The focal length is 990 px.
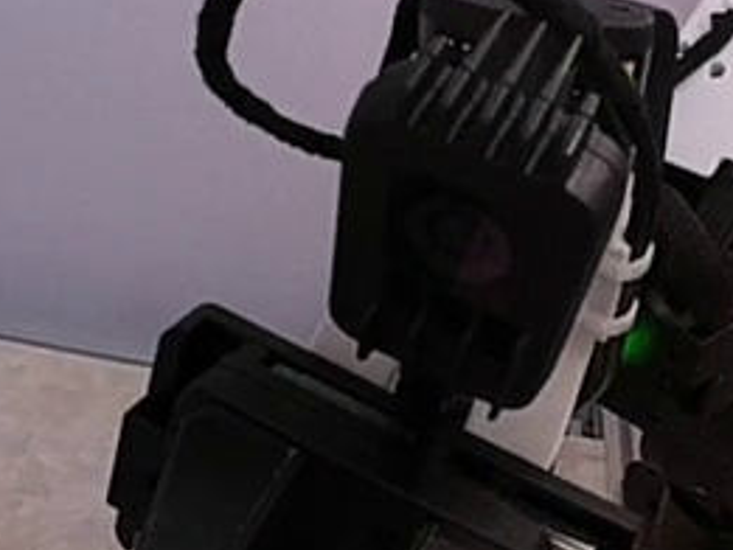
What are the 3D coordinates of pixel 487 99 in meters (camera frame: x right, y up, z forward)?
(0.015, 0.021, 0.120)

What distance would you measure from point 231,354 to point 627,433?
1.681ft

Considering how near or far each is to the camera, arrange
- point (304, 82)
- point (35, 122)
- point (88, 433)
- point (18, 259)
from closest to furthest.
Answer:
1. point (88, 433)
2. point (304, 82)
3. point (35, 122)
4. point (18, 259)

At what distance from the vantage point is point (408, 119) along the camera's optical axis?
0.394 ft

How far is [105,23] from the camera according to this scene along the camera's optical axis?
0.641 m

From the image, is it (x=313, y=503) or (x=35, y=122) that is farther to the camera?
(x=35, y=122)

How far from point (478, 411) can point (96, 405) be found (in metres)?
0.485

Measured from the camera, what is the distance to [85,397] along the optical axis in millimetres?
631

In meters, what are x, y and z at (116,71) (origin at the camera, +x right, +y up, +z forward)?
(-0.170, 0.140, 0.656)

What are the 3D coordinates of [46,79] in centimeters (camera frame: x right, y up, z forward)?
(-22.5, 13.8, 66.7)

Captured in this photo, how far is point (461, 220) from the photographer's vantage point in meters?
0.127

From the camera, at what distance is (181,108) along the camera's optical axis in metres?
0.663

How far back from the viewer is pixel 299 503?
167 millimetres

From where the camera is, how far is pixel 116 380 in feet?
2.135

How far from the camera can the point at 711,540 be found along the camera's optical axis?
0.464 meters

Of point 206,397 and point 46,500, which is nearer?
point 206,397

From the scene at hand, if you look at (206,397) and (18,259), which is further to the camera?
(18,259)

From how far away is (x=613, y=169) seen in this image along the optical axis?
11.8 centimetres

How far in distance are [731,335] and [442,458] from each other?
0.146 meters

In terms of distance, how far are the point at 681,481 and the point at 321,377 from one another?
0.326 meters

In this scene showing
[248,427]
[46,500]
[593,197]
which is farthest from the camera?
[46,500]

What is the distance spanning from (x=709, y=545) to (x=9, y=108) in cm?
54.6

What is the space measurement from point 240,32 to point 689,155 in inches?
15.60
